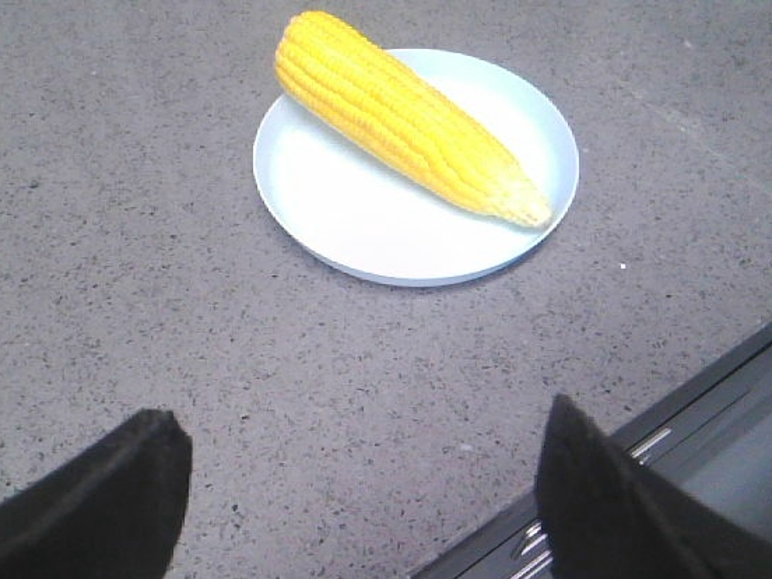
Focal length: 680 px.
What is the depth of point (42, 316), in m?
0.350
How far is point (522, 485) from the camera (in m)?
0.299
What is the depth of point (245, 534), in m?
0.287
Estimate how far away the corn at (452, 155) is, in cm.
37.6
